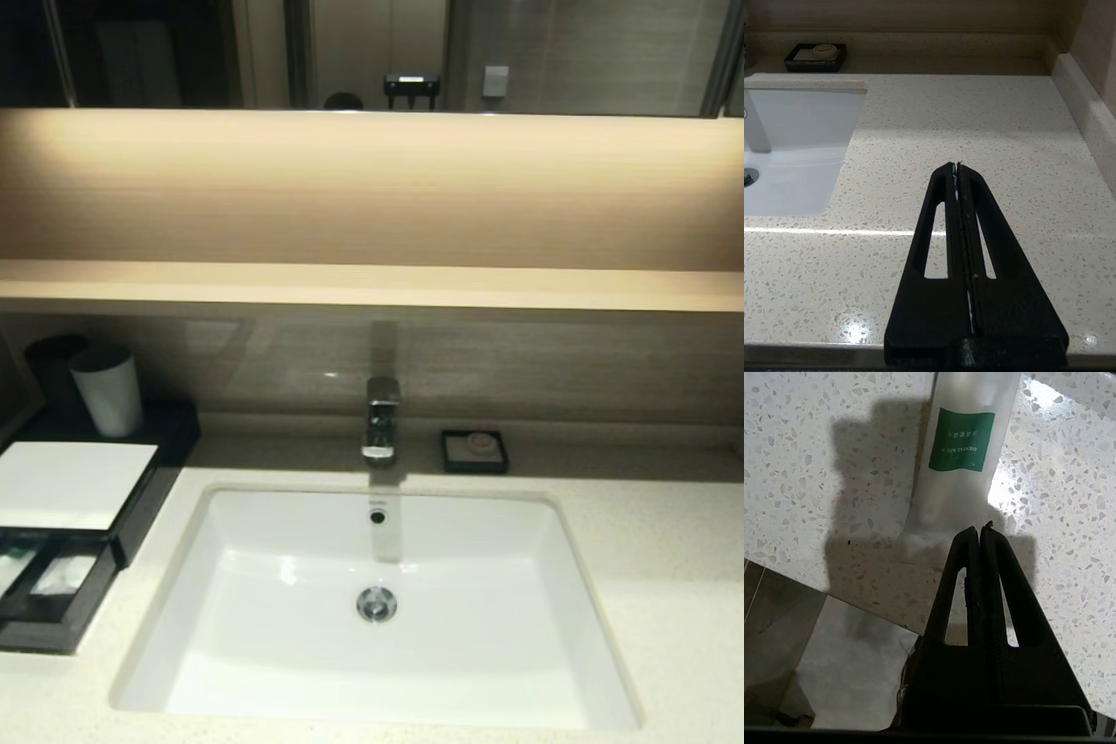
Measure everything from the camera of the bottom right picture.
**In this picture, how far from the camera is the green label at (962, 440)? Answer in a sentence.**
The distance between the lens and the green label at (962, 440) is 15.7 cm.

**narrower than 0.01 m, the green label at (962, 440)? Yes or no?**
No.

